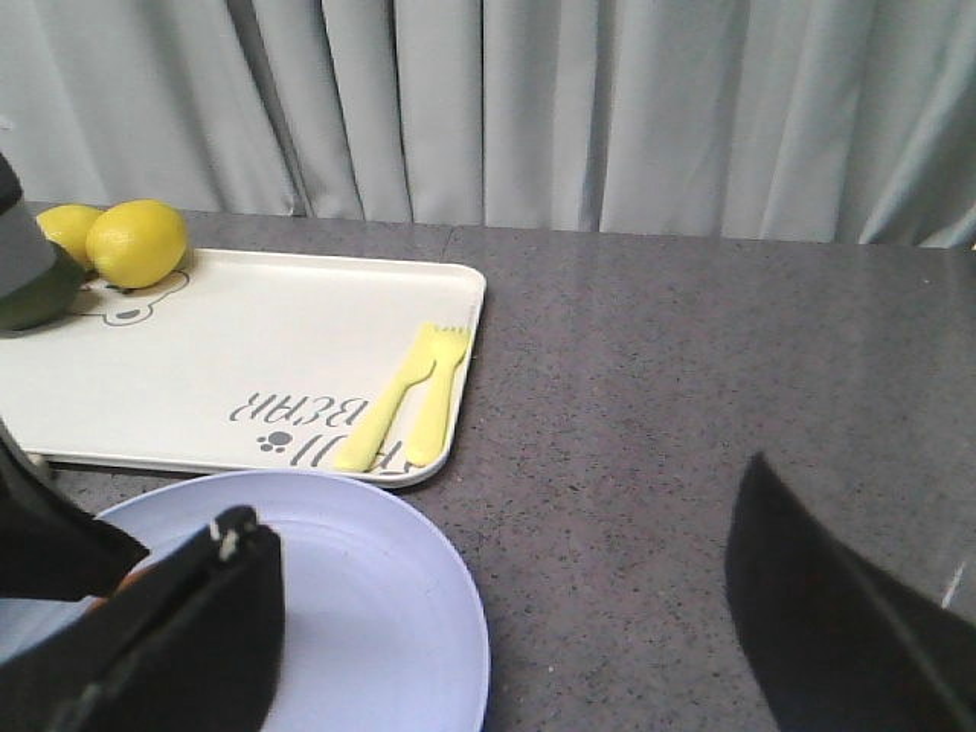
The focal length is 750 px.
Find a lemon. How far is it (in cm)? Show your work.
Pixel: (138, 240)
Edge pixels: (137, 200), (137, 287)
Size in the image = 287 − 200 = 87 px
Physical size ≈ 6.7 cm
Depth = focal length × physical size / size in the image = 750 × 6.7 / 87 = 57.8 cm
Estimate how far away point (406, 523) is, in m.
0.37
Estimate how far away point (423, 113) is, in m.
0.67
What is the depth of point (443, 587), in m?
0.34
